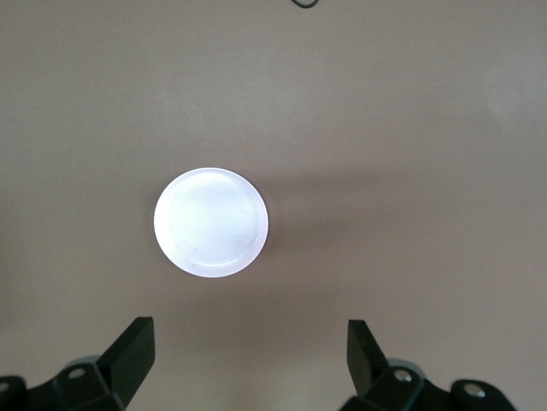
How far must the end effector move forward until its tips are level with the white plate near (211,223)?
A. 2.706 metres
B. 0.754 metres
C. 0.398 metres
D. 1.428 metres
C
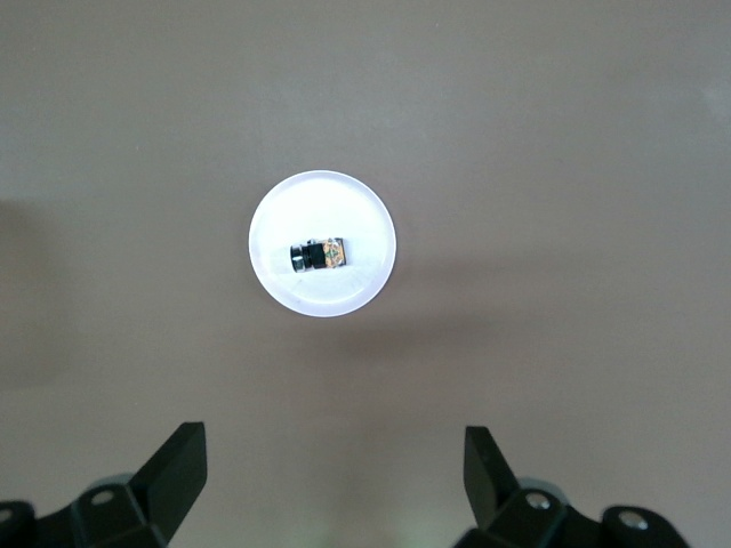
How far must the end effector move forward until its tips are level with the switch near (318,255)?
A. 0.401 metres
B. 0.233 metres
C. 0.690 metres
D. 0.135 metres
A
